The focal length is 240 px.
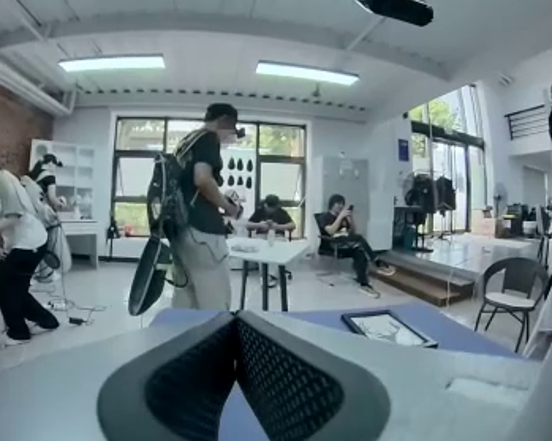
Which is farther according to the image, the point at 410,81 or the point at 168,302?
the point at 410,81

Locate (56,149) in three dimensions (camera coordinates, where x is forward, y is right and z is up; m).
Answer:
(2.862, -3.668, 1.120)

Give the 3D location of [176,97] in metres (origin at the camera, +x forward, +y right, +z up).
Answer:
(3.835, -1.843, 2.323)

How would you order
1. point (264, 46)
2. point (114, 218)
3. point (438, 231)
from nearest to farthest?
point (264, 46), point (114, 218), point (438, 231)

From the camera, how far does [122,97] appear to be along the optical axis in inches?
139.61

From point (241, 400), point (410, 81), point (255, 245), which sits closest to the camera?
point (241, 400)

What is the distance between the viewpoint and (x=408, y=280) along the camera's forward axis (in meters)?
3.353

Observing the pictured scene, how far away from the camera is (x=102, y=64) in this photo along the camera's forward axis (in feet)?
6.349

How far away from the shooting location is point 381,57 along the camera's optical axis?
247.0 centimetres

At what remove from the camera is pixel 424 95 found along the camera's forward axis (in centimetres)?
330.2

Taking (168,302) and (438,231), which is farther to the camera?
(438,231)

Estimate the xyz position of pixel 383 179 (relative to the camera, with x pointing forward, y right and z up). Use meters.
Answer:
(5.181, 2.439, 0.881)

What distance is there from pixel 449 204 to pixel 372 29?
4.741 m

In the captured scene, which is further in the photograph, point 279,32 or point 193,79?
point 193,79

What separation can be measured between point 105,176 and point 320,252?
417.6 centimetres

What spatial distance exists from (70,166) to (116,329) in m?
2.994

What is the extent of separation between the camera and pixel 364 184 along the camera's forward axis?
14.814 ft

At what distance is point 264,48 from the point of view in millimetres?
2626

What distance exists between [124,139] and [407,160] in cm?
636.7

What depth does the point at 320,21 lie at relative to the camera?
6.808 feet

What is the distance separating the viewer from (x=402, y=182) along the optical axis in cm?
533.7

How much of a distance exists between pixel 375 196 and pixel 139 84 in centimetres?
492.4

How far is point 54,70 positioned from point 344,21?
4244mm
